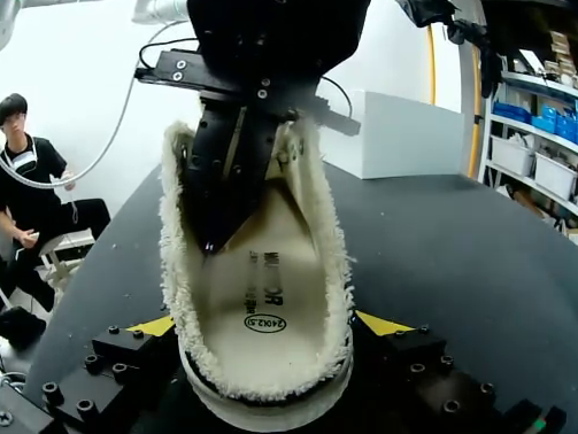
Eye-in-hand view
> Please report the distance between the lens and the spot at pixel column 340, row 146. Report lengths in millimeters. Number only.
418
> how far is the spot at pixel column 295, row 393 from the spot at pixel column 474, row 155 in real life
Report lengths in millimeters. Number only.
2172
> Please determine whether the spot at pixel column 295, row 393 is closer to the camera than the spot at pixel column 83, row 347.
Yes
